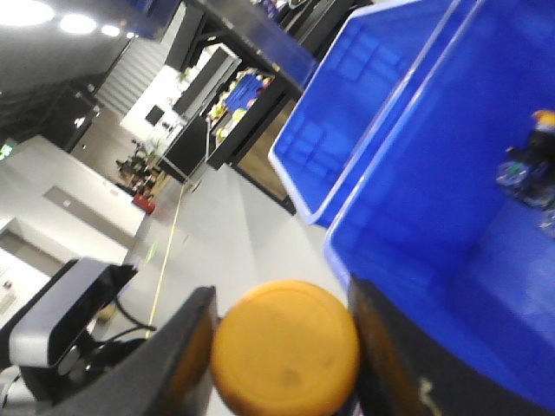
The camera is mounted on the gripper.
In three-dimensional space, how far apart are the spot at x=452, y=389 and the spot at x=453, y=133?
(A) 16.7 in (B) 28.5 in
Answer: A
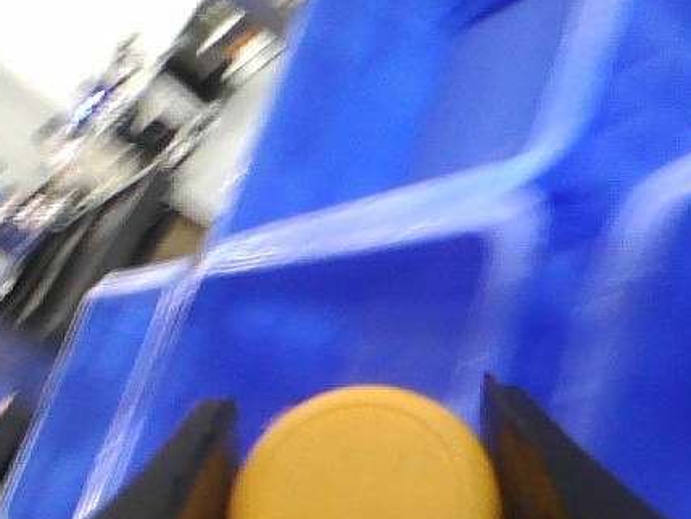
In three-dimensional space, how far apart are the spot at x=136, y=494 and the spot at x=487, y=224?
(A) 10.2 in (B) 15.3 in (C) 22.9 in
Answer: A
